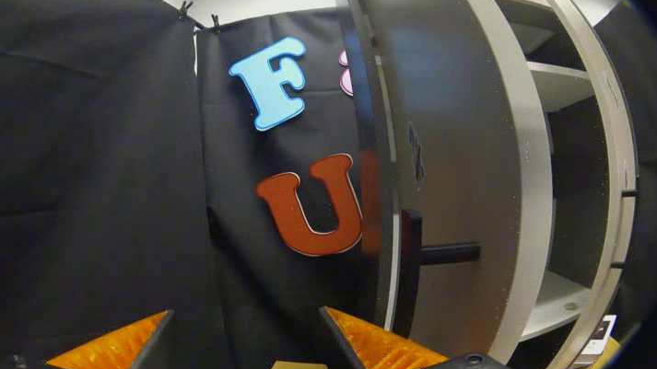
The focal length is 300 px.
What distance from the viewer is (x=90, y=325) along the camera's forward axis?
447 mm

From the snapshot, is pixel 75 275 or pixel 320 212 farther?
pixel 320 212

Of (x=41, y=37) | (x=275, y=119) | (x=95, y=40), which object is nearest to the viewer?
(x=41, y=37)

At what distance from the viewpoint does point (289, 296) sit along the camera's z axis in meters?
0.96

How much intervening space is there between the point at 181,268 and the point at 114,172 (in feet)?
1.26

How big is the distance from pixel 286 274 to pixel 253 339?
34.1 centimetres

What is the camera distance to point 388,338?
0.370 ft

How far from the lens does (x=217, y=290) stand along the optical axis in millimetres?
924

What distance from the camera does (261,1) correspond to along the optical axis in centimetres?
132.0

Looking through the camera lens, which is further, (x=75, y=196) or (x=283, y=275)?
(x=283, y=275)

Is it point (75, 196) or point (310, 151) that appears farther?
point (310, 151)

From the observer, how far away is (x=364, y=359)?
0.10m

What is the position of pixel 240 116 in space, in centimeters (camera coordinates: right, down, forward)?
(-28.2, -25.8, 93.1)

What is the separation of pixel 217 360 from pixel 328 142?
3.161 feet

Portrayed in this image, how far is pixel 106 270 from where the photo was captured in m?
0.52

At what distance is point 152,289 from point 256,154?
0.57 metres

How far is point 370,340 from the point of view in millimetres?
112

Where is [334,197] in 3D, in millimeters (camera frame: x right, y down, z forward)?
(18, 45, 928)

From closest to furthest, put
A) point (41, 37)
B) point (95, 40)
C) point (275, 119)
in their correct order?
point (41, 37)
point (95, 40)
point (275, 119)

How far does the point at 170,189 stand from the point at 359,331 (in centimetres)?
78.1

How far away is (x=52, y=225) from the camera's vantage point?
0.41 metres

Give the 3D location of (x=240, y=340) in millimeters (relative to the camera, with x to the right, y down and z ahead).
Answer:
(-296, 678, 957)

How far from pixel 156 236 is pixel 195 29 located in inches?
34.10
